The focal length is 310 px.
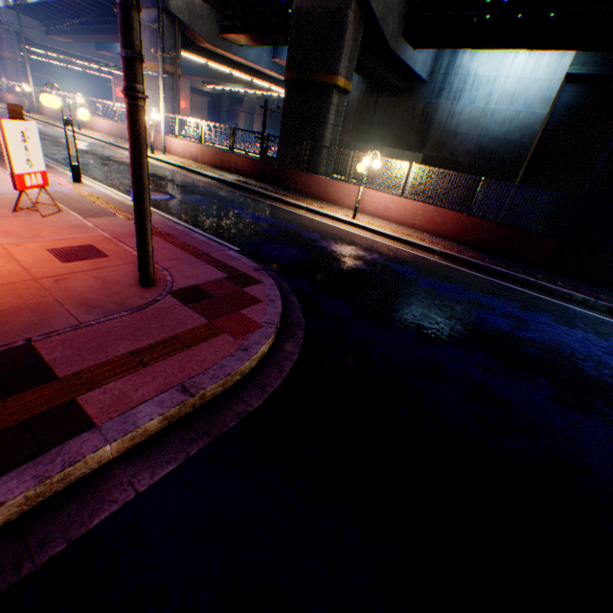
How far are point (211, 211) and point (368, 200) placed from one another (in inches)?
257

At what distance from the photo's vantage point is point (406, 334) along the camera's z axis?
5070 millimetres

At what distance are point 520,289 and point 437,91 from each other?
17.6 meters

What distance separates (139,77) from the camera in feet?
11.0

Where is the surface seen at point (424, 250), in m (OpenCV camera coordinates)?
(3.93, -1.86, 10.17)

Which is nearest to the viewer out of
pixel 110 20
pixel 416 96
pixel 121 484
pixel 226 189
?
pixel 121 484

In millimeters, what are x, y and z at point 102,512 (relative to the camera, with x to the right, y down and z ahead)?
(-1396, 1415, 2102)

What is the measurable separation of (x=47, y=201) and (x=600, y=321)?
43.8 feet

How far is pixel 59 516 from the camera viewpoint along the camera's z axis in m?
2.04

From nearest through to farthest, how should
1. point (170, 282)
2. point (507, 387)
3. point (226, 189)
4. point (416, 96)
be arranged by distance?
point (507, 387), point (170, 282), point (226, 189), point (416, 96)

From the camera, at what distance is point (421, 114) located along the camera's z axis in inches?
808

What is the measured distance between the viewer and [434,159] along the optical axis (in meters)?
20.8

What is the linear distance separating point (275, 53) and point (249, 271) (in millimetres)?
28700

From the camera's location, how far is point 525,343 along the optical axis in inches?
219

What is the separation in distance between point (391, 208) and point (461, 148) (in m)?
11.6

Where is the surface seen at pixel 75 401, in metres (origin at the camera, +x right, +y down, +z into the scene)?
(-1.96, 0.81, 2.60)

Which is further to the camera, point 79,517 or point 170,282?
point 170,282

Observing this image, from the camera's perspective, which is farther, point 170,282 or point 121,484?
point 170,282

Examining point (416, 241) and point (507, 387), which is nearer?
point (507, 387)

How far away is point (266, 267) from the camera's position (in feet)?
21.4

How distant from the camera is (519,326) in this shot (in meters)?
6.21

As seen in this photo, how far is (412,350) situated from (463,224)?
8.33 meters

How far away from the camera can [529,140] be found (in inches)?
696
